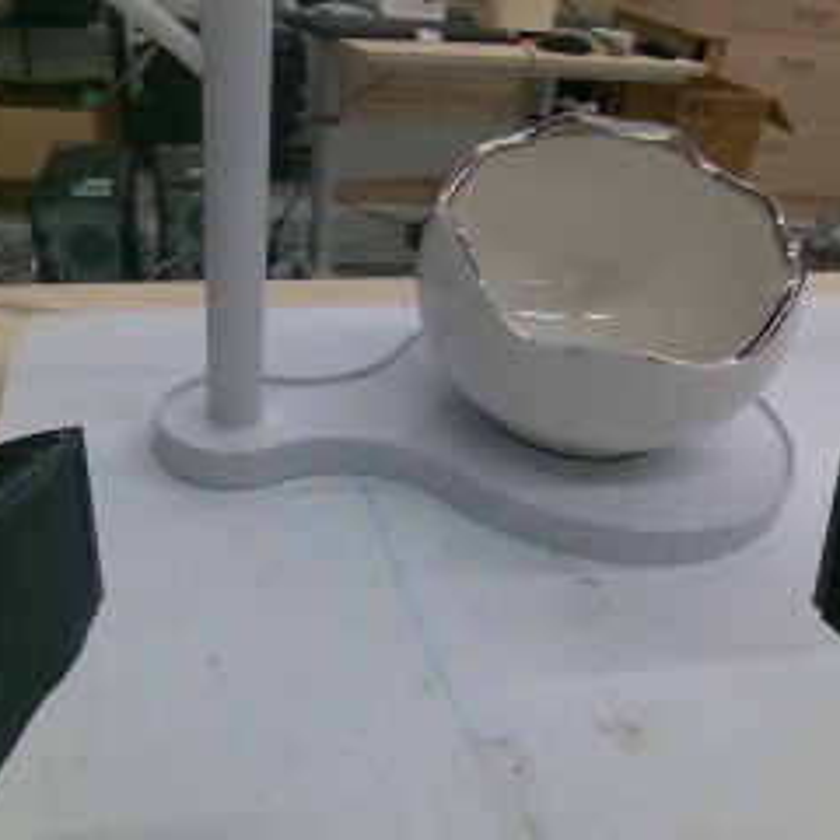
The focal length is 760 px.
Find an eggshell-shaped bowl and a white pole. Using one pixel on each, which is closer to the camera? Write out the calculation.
Eggshell-shaped bowl: pixel (610, 278), depth ~ 32.3 cm
White pole: pixel (236, 82), depth ~ 22.1 cm
Comparison: 22.1 < 32.3
Closer to the camera: white pole
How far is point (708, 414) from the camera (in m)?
0.249
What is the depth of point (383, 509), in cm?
27.4
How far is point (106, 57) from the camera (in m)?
2.771
